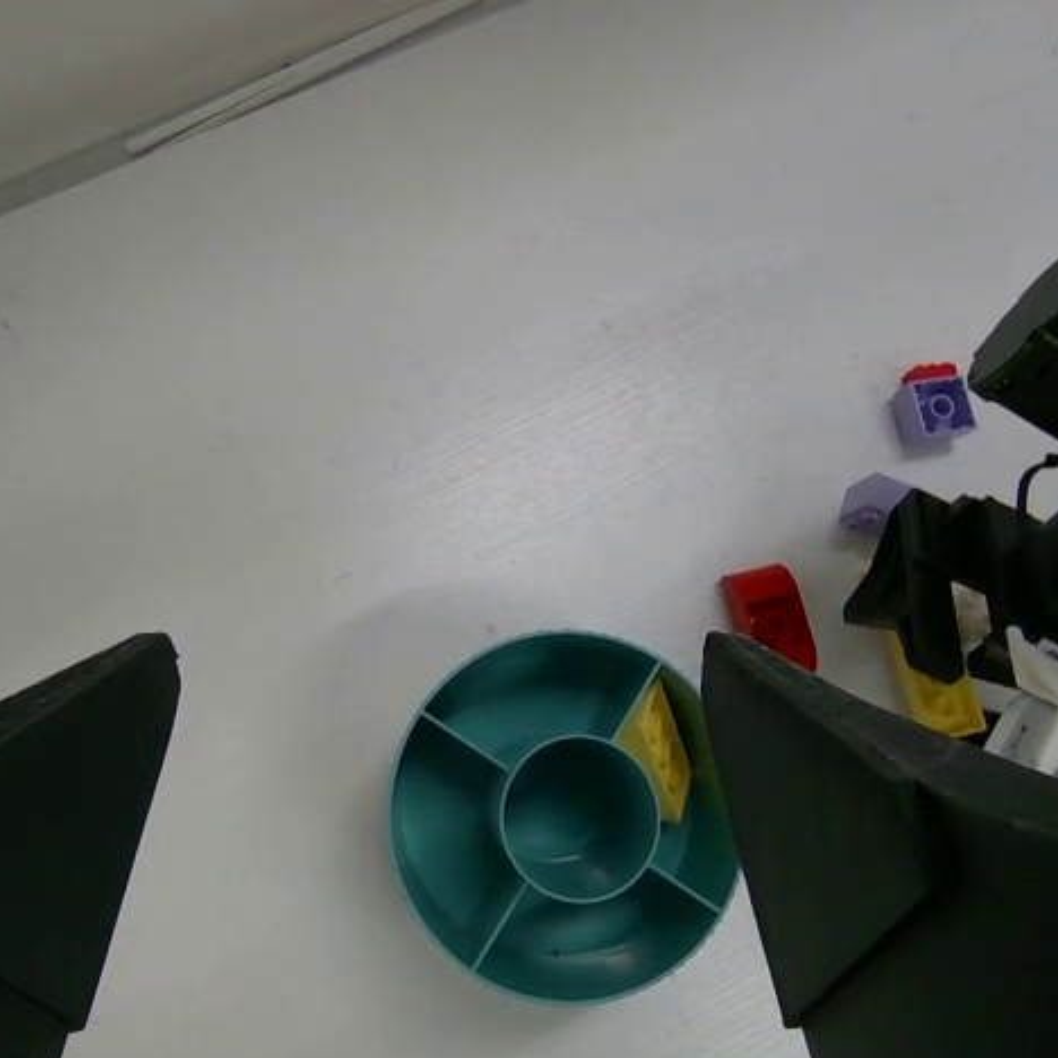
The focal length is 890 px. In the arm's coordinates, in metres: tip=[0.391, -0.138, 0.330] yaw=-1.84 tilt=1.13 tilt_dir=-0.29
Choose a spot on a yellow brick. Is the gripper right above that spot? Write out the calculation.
Yellow brick: pixel (649, 735)
Going straight down, the gripper lands at: (429, 721)
Error right in the image ≈ 0.096 m
Error up in the image ≈ -0.006 m
Image right, in the arm's axes = (cos(yaw), sin(yaw)) = (cos(-1.84), sin(-1.84)) = (-0.266, -0.964)
Image up, in the arm's axes = (-sin(yaw), cos(yaw)) = (0.964, -0.266)
Move = error right · image right + error up · image up = 0.096 · (-0.266, -0.964) + (-0.006) · (0.964, -0.266) = (-0.031, -0.091) m
Goal = tip + move = (0.391, -0.138) + (-0.031, -0.091) = (0.360, -0.229) m
Length of the move = √((-0.031)² + (-0.091)²) = 0.096 m
Lined up (within 0.02 m)? 0.096 ≥ 0.02, so no
